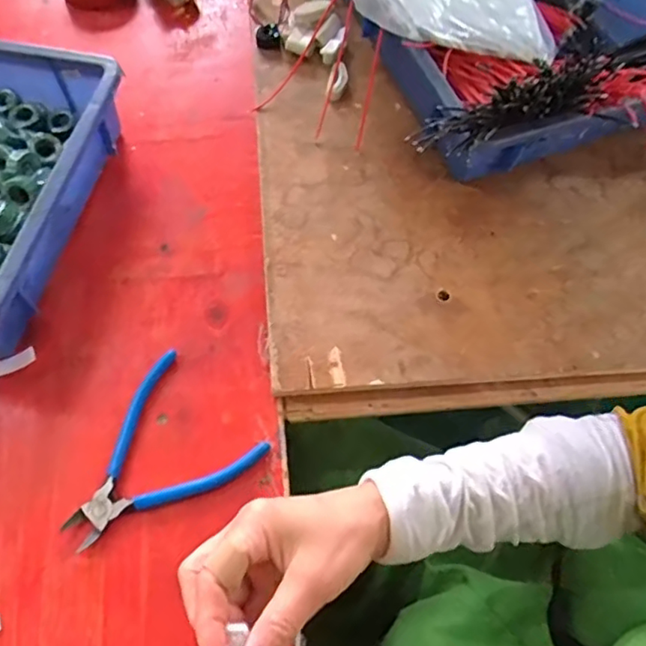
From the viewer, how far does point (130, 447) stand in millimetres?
440

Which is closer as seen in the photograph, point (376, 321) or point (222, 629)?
point (222, 629)

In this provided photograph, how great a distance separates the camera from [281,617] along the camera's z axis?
31.9 cm

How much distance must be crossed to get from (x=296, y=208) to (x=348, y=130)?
9.6 cm

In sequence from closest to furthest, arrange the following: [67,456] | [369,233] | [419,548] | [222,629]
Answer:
[222,629]
[419,548]
[67,456]
[369,233]

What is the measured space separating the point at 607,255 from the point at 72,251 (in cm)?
47.1

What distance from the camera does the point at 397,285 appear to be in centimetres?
49.3

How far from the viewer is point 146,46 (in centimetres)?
61.9

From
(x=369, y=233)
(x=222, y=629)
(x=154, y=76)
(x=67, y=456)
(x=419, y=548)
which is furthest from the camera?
(x=154, y=76)

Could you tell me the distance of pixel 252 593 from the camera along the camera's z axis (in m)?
0.366

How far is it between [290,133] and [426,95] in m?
0.133

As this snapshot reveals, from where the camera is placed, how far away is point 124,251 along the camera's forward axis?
19.68 inches

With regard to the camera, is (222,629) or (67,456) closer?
(222,629)

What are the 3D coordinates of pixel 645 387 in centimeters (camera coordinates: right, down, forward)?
(26.3, 5.1, 49.0)

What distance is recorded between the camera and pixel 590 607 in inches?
17.81

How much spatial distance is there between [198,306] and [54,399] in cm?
13.6

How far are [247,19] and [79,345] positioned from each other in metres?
0.408

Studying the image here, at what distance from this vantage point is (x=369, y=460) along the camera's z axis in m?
0.536

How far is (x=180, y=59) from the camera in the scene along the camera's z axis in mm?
605

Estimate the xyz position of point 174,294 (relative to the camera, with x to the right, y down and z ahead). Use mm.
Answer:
(-129, -25, 493)

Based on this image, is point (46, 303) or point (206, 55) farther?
point (206, 55)

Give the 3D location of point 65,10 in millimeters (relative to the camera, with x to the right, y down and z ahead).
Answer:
(-299, -362, 627)

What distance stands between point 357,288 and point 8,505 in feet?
1.038
